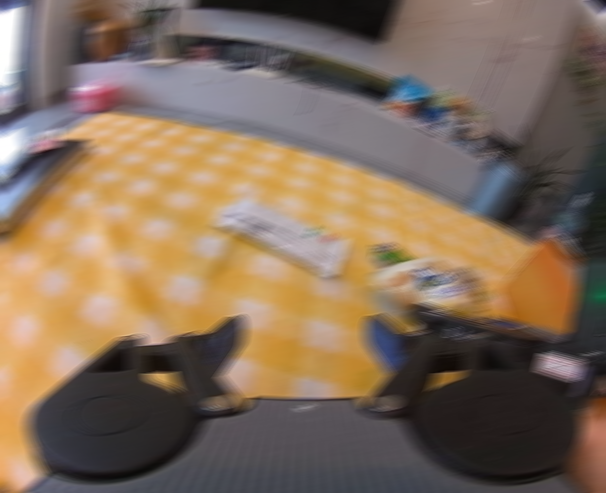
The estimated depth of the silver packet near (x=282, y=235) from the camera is 28.8 cm.
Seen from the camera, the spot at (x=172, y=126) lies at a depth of 43.5 cm.
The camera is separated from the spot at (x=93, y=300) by 18.5 cm.
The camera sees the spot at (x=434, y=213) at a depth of 44.5 cm.
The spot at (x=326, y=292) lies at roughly 26.4 cm from the camera.
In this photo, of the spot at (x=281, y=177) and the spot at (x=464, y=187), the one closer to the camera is the spot at (x=281, y=177).
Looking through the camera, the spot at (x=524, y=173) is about 149.8 cm away.
